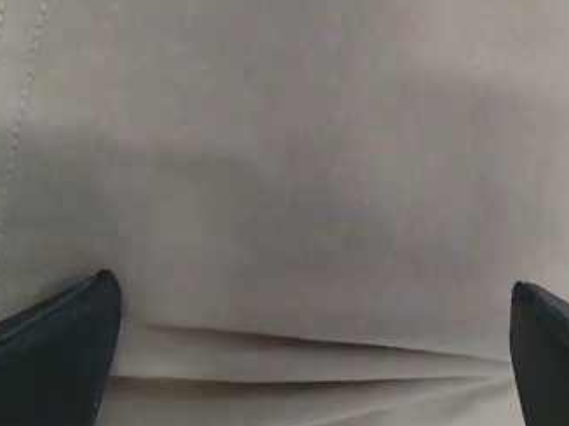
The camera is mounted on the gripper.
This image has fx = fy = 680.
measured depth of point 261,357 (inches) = 7
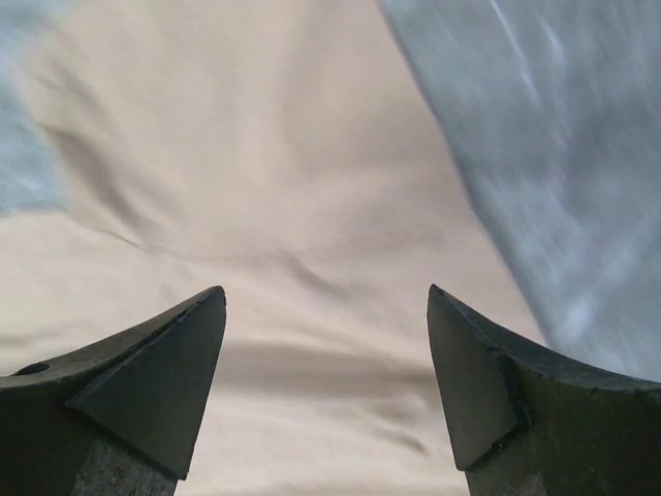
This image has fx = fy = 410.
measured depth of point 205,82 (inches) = 8
